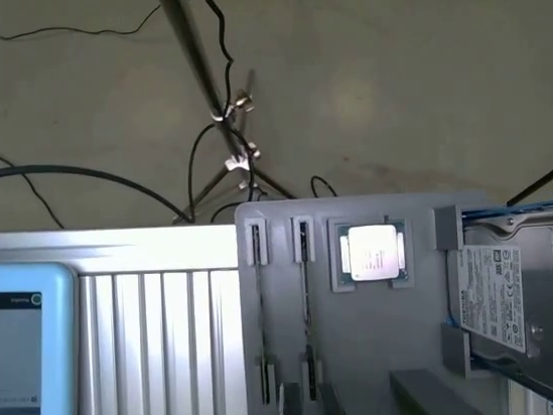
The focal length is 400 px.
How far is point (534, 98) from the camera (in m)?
1.198
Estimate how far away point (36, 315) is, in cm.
29.3
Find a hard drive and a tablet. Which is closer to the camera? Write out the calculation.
Hard drive: pixel (524, 274), depth: about 22.1 cm
Tablet: pixel (16, 307), depth: about 29.2 cm
Depths: 22.1 < 29.2
Closer to the camera: hard drive
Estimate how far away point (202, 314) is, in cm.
32.7
